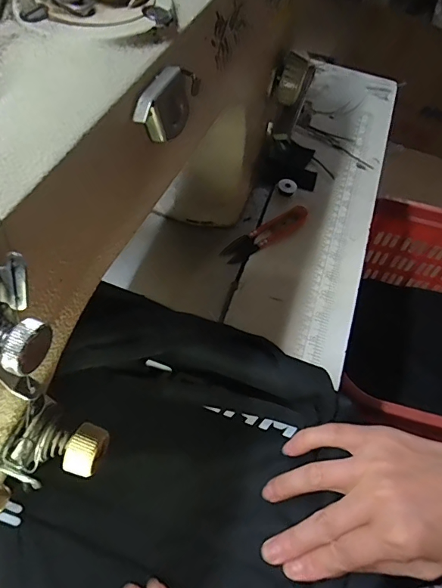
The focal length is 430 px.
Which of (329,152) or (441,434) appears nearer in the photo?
(329,152)

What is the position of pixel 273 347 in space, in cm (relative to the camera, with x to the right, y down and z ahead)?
(3.8, 3.9, 31.3)

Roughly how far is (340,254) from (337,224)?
4.0 cm

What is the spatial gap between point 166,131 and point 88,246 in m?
0.059

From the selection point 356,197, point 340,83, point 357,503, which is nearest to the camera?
point 357,503

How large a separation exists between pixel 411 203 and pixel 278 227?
458 millimetres

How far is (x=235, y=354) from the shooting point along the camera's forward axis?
1.019 ft

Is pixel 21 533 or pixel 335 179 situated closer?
pixel 21 533

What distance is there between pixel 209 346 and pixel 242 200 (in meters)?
0.180

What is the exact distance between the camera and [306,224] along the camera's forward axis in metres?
0.444

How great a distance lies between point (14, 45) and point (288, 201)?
1.103ft

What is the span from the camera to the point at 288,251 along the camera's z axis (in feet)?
1.405

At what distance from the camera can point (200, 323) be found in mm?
322

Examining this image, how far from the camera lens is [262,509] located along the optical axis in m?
0.301

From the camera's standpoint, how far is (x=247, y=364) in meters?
0.308

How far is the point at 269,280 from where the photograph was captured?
40.9 cm

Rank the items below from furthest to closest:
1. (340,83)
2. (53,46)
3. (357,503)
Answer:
(340,83) > (357,503) > (53,46)

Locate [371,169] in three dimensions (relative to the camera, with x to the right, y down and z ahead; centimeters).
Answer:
(17.6, -14.6, 49.7)

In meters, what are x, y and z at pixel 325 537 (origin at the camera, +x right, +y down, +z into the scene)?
(0.064, 0.151, 0.270)

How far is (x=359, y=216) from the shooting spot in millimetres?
459

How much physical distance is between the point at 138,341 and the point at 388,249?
71.6 cm

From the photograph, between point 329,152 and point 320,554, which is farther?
point 329,152

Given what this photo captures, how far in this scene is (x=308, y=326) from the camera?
15.14 inches
